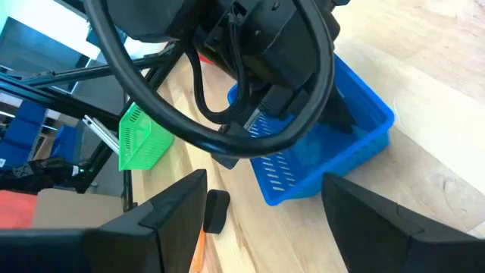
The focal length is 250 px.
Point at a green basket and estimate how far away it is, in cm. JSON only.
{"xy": [145, 139], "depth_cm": 42.6}
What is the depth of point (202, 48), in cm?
18.1
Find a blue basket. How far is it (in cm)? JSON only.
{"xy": [329, 151], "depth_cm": 23.8}
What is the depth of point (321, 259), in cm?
21.1
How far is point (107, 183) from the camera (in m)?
3.073
